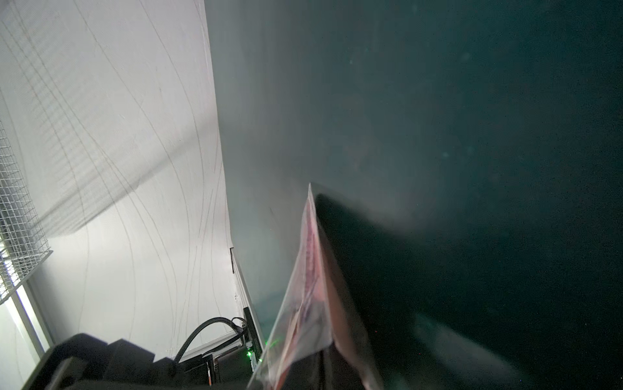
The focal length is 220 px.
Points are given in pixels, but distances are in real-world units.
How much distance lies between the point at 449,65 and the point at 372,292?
0.263 ft

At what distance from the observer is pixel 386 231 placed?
8.1 centimetres

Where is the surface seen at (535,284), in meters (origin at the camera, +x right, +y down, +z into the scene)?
(0.046, 0.018, 0.046)

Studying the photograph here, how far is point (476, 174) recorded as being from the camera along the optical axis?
52 millimetres

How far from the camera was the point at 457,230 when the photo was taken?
5.8 cm

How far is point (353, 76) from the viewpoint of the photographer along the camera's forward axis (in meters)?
0.077

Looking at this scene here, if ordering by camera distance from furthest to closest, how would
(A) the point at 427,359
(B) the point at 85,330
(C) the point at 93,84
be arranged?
(B) the point at 85,330 → (C) the point at 93,84 → (A) the point at 427,359

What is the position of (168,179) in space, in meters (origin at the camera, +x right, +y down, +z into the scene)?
(-0.361, -0.029, 0.539)

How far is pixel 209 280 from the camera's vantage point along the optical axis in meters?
0.666

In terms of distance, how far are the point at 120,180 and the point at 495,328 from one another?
66.1 centimetres

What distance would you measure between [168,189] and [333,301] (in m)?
0.591

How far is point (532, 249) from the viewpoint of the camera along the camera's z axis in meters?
0.045

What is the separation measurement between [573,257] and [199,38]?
62.8cm

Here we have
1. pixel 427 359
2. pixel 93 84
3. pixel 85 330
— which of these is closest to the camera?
pixel 427 359

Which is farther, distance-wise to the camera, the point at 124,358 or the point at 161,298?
the point at 161,298

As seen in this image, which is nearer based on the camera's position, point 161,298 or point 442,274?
point 442,274

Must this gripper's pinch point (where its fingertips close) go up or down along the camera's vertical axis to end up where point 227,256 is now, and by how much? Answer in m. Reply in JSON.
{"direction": "down", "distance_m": 0.135}

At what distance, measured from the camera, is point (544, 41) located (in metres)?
0.039

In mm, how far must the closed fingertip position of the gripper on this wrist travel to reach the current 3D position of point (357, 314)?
22

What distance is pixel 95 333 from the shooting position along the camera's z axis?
0.568m

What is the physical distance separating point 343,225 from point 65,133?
2.035 ft

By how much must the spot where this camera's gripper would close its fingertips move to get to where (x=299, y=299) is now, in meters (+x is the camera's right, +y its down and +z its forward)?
(-0.008, -0.006, 0.002)

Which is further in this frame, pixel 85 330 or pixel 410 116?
pixel 85 330

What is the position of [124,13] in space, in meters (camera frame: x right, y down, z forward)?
(-0.370, -0.321, 0.422)

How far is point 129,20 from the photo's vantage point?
0.428 meters

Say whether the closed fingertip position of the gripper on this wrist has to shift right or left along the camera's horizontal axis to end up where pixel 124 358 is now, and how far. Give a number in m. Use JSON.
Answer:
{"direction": "left", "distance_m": 0.111}
